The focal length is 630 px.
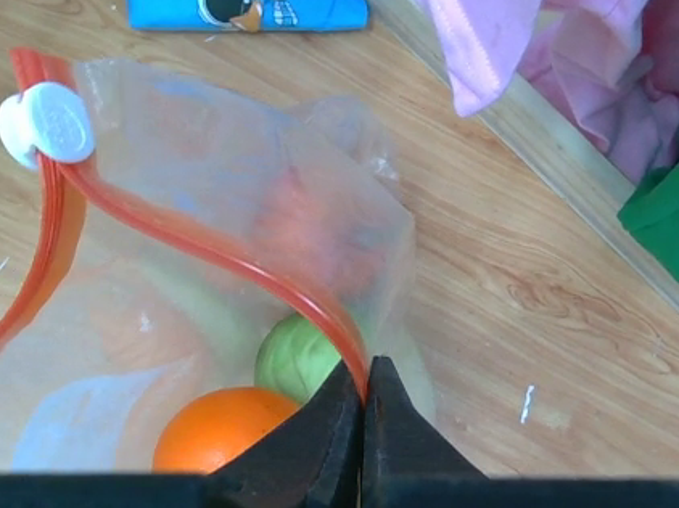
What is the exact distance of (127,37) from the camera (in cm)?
42.6

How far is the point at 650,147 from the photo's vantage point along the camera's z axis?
396 mm

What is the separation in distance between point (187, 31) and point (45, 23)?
0.294ft

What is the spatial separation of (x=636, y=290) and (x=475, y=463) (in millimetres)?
164

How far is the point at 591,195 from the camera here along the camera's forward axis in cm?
39.2

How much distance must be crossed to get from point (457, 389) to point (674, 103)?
24.1cm

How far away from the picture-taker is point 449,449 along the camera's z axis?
87 mm

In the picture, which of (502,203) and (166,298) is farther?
(502,203)

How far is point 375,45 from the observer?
433 mm

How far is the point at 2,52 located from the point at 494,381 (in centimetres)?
38.0

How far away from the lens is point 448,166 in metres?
0.424

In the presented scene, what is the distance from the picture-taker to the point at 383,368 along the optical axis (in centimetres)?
13.0

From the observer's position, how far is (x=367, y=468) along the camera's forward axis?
8.0cm

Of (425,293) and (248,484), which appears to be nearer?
(248,484)

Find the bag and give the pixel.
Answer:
(230, 151)

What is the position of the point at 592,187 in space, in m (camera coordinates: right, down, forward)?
(0.159, -0.042, 0.384)

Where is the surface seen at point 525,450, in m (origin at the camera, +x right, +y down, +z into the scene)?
(0.123, 0.131, 0.399)

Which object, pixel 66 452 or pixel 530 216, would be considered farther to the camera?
pixel 530 216
